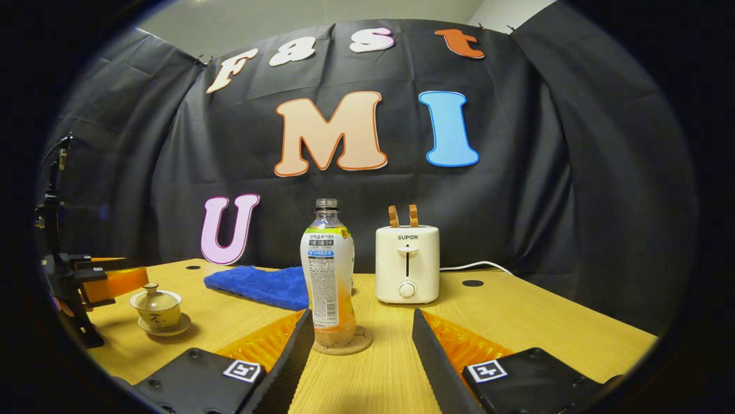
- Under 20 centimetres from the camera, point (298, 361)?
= yes
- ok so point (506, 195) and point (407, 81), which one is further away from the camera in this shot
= point (407, 81)
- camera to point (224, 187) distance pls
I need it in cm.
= 75.1
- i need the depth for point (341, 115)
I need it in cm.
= 70.1
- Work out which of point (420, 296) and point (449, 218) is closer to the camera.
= point (420, 296)
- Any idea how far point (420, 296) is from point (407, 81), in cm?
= 76.6
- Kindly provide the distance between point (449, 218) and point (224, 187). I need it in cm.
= 82.9
